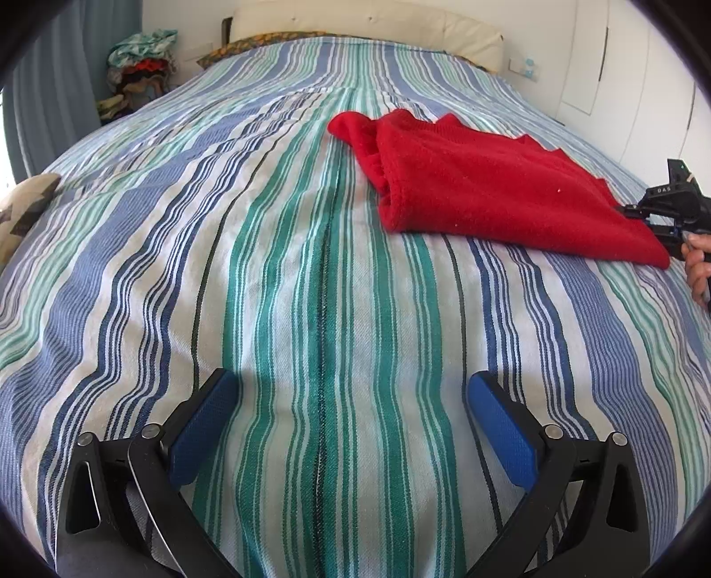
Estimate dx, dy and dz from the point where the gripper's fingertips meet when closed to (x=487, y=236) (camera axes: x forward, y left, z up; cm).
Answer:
(1.0, -7.7, 6.8)

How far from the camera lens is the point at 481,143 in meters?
0.260

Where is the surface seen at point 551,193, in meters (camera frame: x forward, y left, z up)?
(0.170, -0.163, 0.083)

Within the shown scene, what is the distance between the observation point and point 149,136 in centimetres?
30.3

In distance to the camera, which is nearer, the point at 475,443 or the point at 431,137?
the point at 475,443

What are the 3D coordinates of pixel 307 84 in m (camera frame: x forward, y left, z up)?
(0.635, 0.133, 0.631)

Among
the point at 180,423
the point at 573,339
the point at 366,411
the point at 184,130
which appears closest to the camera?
the point at 180,423

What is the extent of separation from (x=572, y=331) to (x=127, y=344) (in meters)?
0.215

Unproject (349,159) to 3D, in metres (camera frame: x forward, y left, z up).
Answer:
(0.202, 0.003, 0.109)

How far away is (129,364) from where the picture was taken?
0.085 meters

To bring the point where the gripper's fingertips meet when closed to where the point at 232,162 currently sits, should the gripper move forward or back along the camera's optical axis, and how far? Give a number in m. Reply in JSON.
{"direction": "forward", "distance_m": 0.063}

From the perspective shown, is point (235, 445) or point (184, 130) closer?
point (235, 445)

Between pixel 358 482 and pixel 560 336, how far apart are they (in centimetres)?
11.4

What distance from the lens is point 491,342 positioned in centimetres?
10.5

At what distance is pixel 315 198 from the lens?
15.8 centimetres

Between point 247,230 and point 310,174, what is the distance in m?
0.072

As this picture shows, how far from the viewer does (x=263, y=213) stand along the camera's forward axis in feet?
0.482

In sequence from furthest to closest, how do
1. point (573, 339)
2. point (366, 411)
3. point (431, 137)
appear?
point (431, 137) → point (573, 339) → point (366, 411)

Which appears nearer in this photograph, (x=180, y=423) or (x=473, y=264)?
(x=180, y=423)

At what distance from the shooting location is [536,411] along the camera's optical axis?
87mm

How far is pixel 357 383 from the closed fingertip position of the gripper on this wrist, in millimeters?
40

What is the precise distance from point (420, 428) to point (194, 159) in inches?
10.72

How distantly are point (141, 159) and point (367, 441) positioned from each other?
1.256 feet

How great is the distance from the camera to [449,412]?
0.086 meters

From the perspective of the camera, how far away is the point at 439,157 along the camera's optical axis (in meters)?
0.161

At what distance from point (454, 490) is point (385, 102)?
20.30 inches

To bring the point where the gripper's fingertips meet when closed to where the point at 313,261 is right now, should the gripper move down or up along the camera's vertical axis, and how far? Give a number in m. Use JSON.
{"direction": "up", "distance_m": 0.050}
